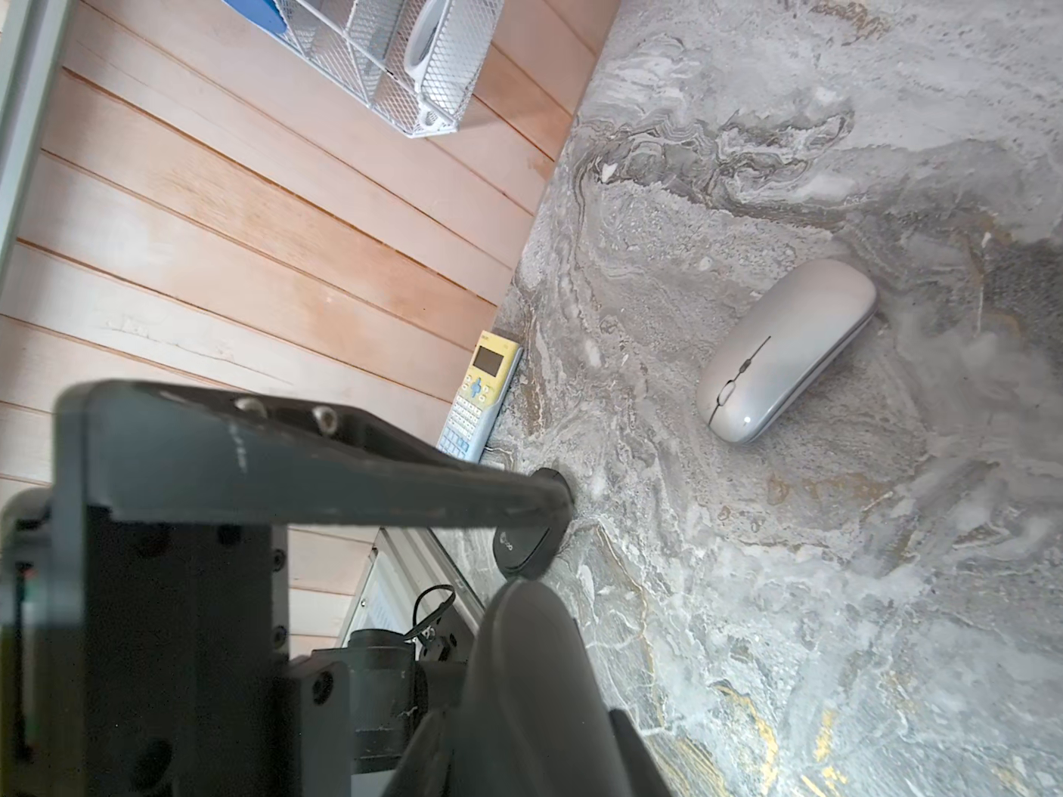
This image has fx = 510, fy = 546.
| the white mouse depth estimate | 11.0 inches |
| breadth of the white mouse | 2.2 inches |
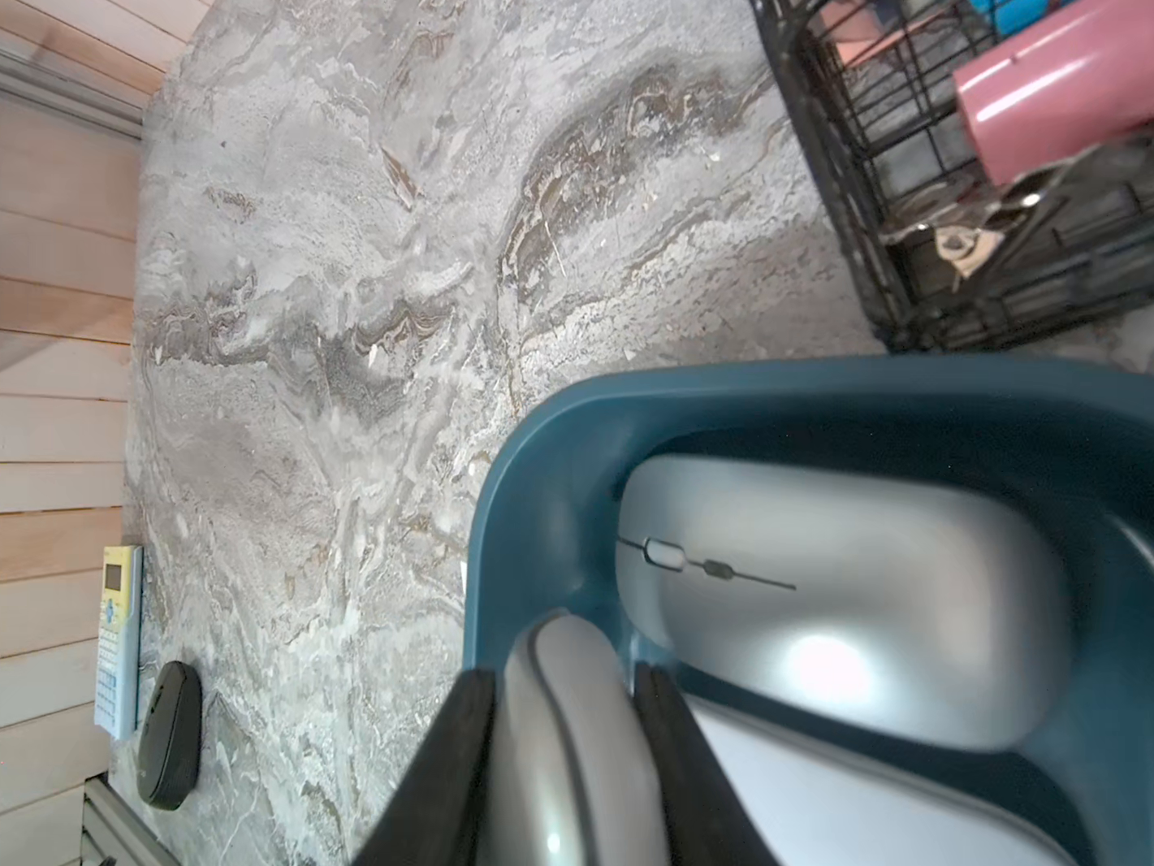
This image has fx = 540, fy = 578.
| the black mouse near <173, 721> depth estimate | 15.9 inches |
| breadth of the black mouse near <173, 721> | 1.7 inches |
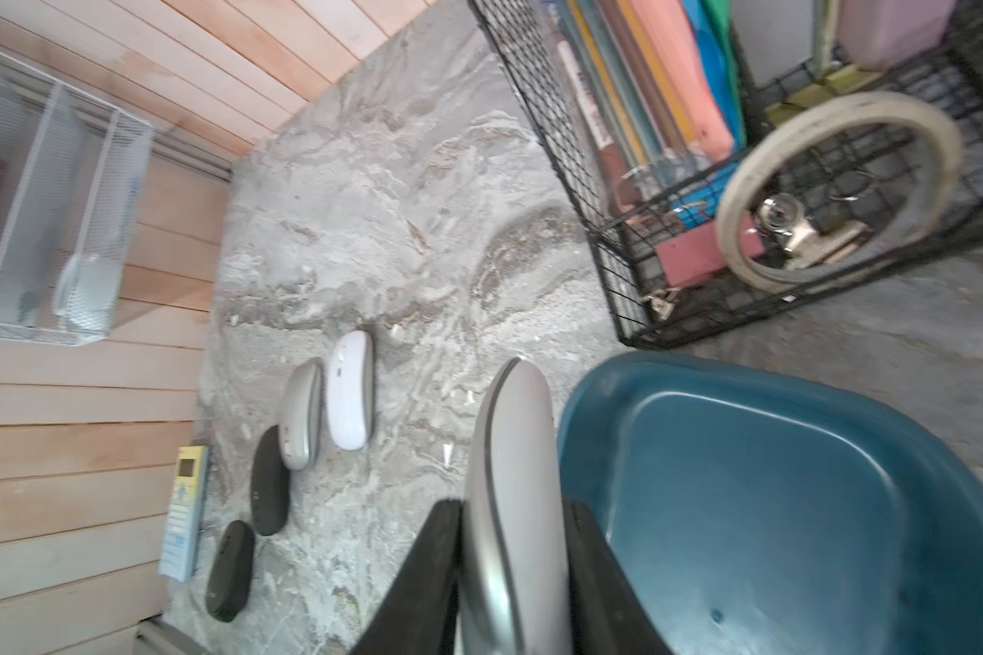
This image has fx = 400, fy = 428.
| the mouse near <351, 358> depth estimate | 15.9 inches |
| breadth of the mouse near <351, 358> | 2.0 inches |
